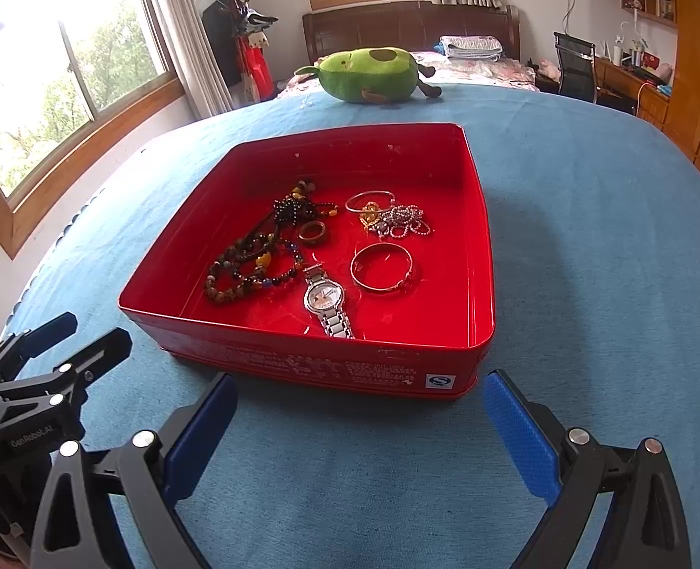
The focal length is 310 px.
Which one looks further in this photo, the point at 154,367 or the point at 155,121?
the point at 155,121

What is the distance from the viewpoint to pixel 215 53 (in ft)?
5.064

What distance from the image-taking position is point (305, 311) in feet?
0.754

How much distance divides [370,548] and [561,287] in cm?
22.4

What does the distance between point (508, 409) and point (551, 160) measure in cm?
35.6

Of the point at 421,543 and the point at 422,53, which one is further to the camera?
the point at 422,53

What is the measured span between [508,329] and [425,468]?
107 mm

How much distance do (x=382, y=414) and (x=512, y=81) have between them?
2.155 m

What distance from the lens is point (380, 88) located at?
450 millimetres

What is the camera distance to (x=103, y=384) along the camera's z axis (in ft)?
0.713

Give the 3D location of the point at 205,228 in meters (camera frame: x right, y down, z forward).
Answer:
(-0.145, -0.056, 0.281)

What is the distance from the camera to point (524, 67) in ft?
5.282

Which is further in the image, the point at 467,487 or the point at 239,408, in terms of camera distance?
the point at 239,408

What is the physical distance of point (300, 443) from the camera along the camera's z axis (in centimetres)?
17.0

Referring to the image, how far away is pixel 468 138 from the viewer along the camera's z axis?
13.94 inches

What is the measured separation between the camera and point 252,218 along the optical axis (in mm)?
320

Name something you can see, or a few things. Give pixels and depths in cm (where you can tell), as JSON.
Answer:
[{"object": "silver watch", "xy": [325, 298], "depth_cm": 22.7}, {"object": "red tin box", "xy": [310, 359], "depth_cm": 15.4}, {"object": "green avocado plush toy", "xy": [370, 75], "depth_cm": 43.7}, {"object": "small brown ring", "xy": [314, 233]}, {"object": "blue cloth", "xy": [609, 244], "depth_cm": 21.2}, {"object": "thin bangle", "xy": [368, 199]}]

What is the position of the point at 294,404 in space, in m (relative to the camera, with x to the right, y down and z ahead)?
(-0.036, 0.077, 0.187)
